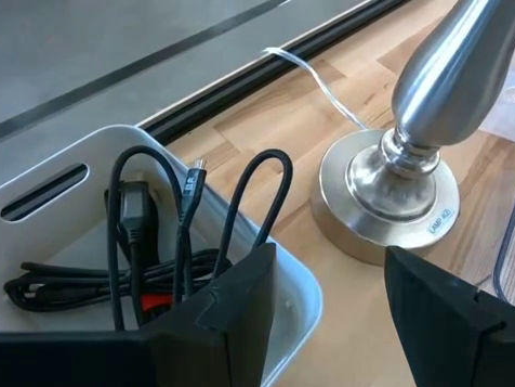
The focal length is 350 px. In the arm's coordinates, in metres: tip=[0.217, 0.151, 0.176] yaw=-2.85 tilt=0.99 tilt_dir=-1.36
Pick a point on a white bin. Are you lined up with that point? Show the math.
White bin: pixel (48, 206)
Where the gripper would land if lowered straight down: (298, 339)
Gap right in the image ≈ -0.171 m
Gap up in the image ≈ 0.088 m
Image right, in the arm's axes = (cos(yaw), sin(yaw)) = (cos(-2.85), sin(-2.85)) = (-0.958, -0.287)
Image up, in the arm's axes = (-sin(yaw), cos(yaw)) = (0.287, -0.958)
Move = gap right × image right + gap up × image up = -0.171 × (-0.958, -0.287) + 0.088 × (0.287, -0.958) = (0.189, -0.035) m
Goal = tip + move = (0.217, 0.151) + (0.189, -0.035) = (0.406, 0.116) m
Length of the move = √(0.189² + (-0.035)²) = 0.192 m
Lined up (within 0.02 m)? 0.192 ≥ 0.02, so no
